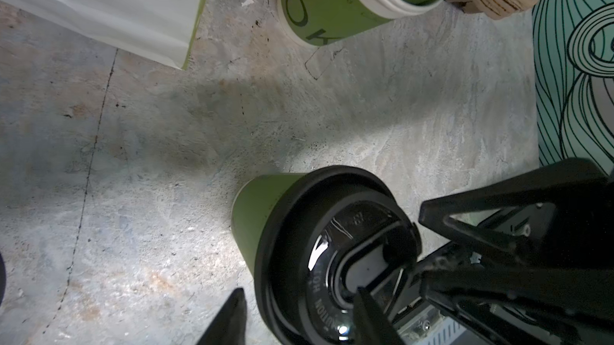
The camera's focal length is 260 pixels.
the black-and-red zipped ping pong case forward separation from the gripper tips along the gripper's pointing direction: Not in the image
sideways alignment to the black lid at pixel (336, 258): Right 1.5cm
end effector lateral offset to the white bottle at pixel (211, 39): White bottle not visible
